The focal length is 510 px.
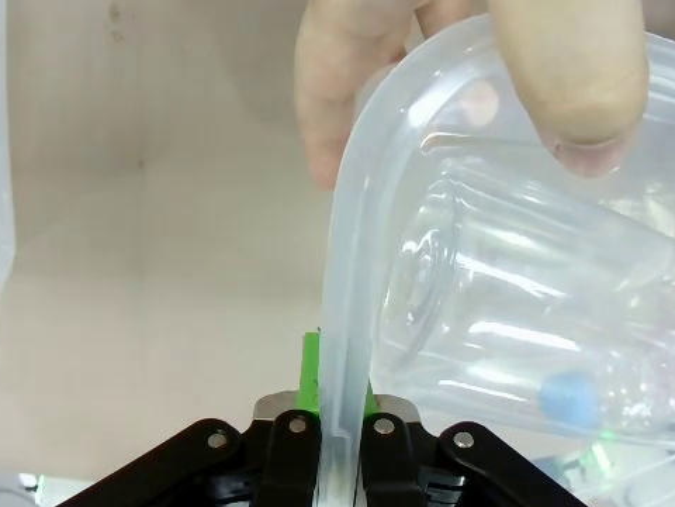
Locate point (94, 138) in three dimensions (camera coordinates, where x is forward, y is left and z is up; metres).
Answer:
(0.277, 0.145, 0.069)

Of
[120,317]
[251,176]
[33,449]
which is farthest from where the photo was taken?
[33,449]

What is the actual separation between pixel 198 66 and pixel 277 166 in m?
0.077

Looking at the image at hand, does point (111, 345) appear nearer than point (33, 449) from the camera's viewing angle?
Yes

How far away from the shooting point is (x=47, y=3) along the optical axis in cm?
23.1

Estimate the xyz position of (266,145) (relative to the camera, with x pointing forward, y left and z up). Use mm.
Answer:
(297, 42, 64)

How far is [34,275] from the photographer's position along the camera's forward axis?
12.48 inches

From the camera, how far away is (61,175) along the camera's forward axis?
28.5 cm

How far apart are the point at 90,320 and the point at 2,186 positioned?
11.8 cm

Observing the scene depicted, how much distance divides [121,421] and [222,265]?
19.1 cm

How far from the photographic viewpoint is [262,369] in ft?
1.273

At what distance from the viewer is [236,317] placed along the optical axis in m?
0.359

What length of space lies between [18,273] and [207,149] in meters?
0.170

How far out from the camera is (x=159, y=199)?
0.997 feet

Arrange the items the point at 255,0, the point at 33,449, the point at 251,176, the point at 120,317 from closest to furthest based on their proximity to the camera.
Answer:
the point at 255,0 < the point at 251,176 < the point at 120,317 < the point at 33,449

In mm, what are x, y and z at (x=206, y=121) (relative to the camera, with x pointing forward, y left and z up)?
(284, 76, 77)

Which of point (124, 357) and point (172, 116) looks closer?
point (172, 116)

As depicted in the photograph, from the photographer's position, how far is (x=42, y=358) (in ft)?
1.167

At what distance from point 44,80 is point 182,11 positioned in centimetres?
9.3

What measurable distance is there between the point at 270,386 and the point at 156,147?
0.693 ft

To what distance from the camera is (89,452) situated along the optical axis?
42.1cm

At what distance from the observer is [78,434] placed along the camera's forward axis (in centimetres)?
40.5

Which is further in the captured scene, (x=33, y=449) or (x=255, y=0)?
(x=33, y=449)
